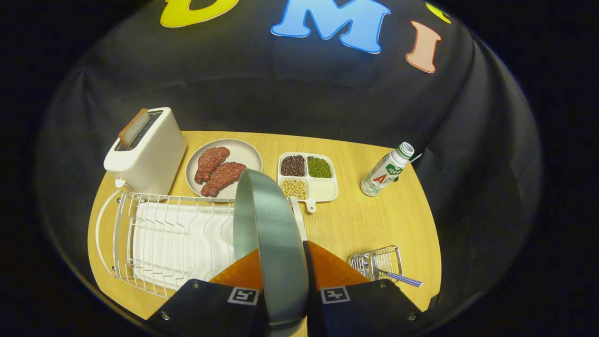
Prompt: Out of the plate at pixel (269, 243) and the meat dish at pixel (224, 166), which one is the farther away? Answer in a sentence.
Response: The meat dish is further.

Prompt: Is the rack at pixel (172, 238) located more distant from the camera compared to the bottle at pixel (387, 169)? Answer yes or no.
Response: no

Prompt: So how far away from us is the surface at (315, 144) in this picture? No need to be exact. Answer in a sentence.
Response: It's 55 centimetres away.

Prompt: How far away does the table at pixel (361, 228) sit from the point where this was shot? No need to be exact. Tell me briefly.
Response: Close to 38 centimetres.

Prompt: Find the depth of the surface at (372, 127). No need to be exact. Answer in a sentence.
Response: That's 66 centimetres.

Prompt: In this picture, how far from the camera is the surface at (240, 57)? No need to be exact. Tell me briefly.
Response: 38 centimetres from the camera.

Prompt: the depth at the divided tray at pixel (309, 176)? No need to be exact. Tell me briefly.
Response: 43 centimetres from the camera.

